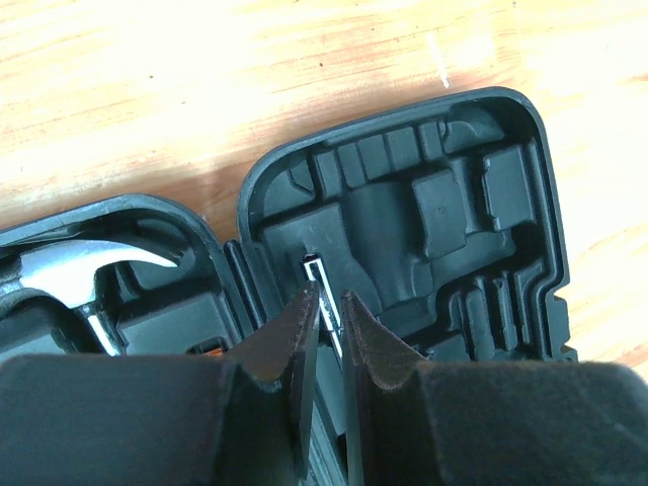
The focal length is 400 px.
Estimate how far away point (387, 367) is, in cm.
7.6
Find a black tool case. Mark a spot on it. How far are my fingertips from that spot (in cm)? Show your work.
Where the fingertips would meet: at (328, 295), depth ~ 14.9 cm
Black tool case: at (423, 203), depth ~ 17.5 cm
Forward = object depth - fingertip depth = 17.5 - 14.9 = 2.6 cm
Right of the fingertips ~ 4.2 cm
Down from the fingertips ~ -3.8 cm
Total distance = sqrt(forward**2 + right**2 + down**2) = sqrt(2.6**2 + 4.2**2 + (-3.8)**2) = 6.2 cm
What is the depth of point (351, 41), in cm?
17.5
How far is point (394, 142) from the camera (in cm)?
18.3
